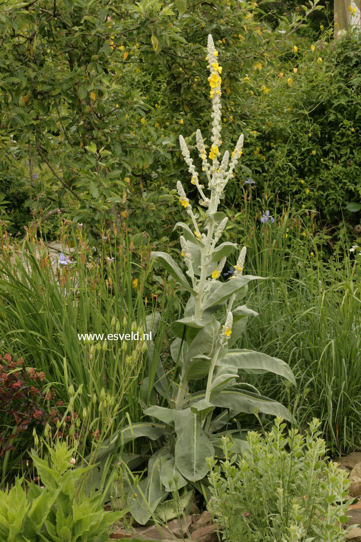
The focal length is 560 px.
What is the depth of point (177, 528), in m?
2.41
